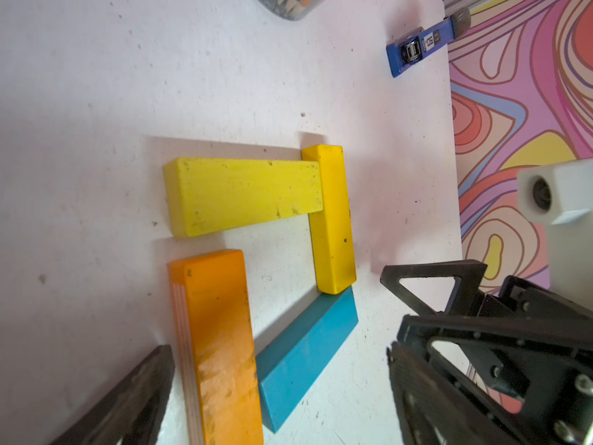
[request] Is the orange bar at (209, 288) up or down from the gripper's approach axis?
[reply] Up
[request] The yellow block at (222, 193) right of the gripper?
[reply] Nope
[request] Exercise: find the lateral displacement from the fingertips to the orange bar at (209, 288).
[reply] Left 2.8 centimeters
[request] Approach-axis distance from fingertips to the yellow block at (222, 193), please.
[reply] 3.4 centimeters
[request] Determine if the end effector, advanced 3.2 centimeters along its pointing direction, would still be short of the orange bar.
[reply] Nope
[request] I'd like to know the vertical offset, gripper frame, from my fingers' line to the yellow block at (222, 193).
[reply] Up 5.0 centimeters
